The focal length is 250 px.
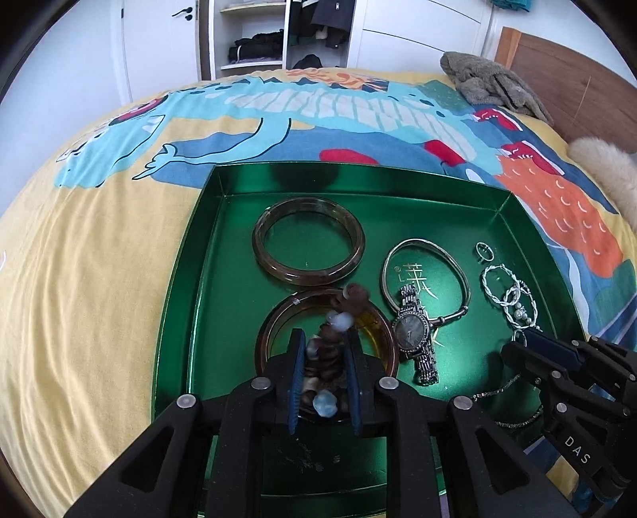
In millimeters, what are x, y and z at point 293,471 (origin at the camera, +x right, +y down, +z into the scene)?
(-15, 99, 92)

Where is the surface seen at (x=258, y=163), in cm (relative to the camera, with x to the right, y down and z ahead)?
(-5.1, -8.3, 17.2)

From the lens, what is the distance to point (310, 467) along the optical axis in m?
0.093

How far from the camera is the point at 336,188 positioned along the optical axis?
19.7cm

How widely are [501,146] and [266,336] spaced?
517mm

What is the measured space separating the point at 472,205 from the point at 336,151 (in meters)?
0.157

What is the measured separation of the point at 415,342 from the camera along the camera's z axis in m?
0.126

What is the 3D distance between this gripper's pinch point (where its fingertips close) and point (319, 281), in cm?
3.2

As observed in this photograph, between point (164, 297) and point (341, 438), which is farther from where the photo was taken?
point (164, 297)

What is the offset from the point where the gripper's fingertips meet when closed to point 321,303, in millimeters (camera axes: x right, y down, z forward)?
(-1, -17, 5)

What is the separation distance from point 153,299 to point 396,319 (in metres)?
0.156

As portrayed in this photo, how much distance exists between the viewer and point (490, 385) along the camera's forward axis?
4.82 inches

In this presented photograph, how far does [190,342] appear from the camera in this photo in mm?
121

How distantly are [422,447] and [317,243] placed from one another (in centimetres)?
14.2

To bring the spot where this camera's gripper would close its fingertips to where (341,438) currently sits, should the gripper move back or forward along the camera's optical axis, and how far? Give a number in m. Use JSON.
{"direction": "back", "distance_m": 0.027}

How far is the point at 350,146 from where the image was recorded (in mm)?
253

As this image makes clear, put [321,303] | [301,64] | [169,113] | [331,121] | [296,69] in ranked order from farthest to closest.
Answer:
1. [301,64]
2. [296,69]
3. [169,113]
4. [331,121]
5. [321,303]

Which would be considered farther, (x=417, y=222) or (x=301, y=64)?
(x=301, y=64)

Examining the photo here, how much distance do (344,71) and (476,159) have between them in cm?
64.3

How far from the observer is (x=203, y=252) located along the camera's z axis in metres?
0.149

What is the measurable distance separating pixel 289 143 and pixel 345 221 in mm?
143

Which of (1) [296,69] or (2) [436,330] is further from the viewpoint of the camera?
(1) [296,69]

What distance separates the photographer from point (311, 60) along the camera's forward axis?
1031 mm

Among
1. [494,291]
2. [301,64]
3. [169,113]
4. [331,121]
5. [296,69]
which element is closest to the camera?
[494,291]

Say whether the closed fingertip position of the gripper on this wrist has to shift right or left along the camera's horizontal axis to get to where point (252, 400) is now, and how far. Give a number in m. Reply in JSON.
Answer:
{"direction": "left", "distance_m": 0.022}

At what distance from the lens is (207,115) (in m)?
0.316

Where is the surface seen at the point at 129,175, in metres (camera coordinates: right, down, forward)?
(-0.238, -0.117, 0.212)
